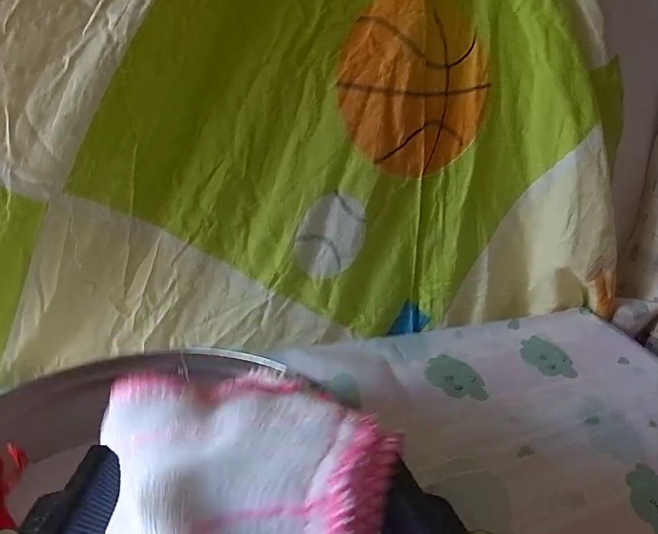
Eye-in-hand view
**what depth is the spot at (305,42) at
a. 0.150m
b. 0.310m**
b

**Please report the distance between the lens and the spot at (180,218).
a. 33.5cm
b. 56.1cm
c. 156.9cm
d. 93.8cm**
a

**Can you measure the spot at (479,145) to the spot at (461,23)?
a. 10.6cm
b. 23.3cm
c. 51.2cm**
a

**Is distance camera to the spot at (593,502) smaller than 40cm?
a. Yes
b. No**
a

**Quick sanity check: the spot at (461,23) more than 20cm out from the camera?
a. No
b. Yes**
b

